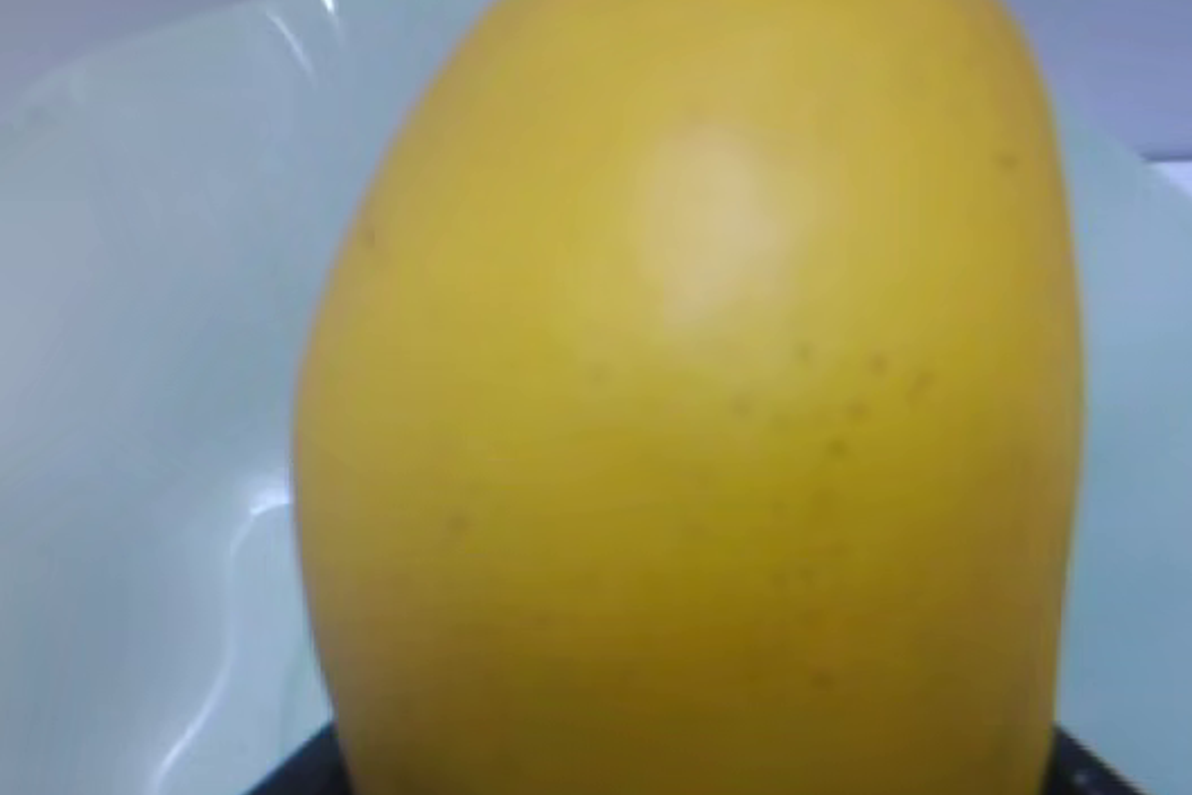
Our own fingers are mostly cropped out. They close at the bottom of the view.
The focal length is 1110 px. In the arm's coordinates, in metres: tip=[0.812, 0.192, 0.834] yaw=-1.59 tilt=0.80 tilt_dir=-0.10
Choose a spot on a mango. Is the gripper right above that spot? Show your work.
Mango: pixel (700, 545)
Where the gripper would land: (685, 774)
Offset right in the image ≈ -0.005 m
Offset up in the image ≈ 0.003 m
Image right, in the arm's axes = (cos(yaw), sin(yaw)) = (cos(-1.59), sin(-1.59)) = (-0.019, -1.000)
Image up, in the arm's axes = (-sin(yaw), cos(yaw)) = (1.000, -0.019)
Move = offset right × image right + offset up × image up = -0.005 × (-0.019, -1.000) + 0.003 × (1.000, -0.019) = (0.003, 0.005) m
Goal = tip + move = (0.812, 0.192) + (0.003, 0.005) = (0.815, 0.197) m
Length of the move = √(0.003² + 0.005²) = 0.006 m
Lined up (within 0.02 m)? 0.006 < 0.02, so yes
